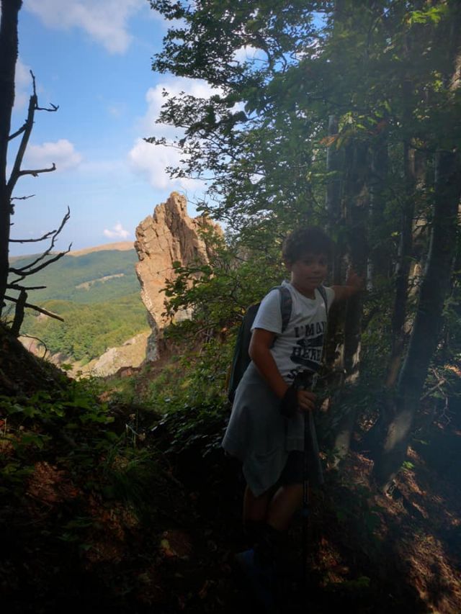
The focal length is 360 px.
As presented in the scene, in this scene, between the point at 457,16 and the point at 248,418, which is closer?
the point at 248,418

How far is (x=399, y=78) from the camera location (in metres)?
3.09

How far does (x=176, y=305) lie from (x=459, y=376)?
644 cm

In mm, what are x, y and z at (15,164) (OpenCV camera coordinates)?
(-2198, -1458, 3641)

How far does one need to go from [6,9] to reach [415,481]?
8207mm

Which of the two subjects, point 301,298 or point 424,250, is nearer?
point 301,298

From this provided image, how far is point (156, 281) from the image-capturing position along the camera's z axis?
33344 mm

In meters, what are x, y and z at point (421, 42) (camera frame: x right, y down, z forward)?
(1.79, -2.47, 3.33)

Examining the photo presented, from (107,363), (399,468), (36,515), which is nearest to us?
(36,515)

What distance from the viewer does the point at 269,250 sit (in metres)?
8.03

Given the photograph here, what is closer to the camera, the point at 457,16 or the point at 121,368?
the point at 457,16

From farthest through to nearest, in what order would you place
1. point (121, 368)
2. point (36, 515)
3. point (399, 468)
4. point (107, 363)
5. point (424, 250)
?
point (107, 363) → point (121, 368) → point (424, 250) → point (399, 468) → point (36, 515)

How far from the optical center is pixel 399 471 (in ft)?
17.1

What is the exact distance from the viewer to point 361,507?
12.0 feet

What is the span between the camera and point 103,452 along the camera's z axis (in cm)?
289

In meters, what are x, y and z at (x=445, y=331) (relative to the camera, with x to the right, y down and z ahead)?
(3.67, 0.42, 6.07)

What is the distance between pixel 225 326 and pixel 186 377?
1090mm

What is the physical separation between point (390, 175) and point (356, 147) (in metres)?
0.83

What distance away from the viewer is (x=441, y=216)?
12.3 ft

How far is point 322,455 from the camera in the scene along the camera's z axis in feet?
13.4

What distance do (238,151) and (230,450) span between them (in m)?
6.17

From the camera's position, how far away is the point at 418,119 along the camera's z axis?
10.6 ft

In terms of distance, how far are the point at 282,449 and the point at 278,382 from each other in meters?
0.49
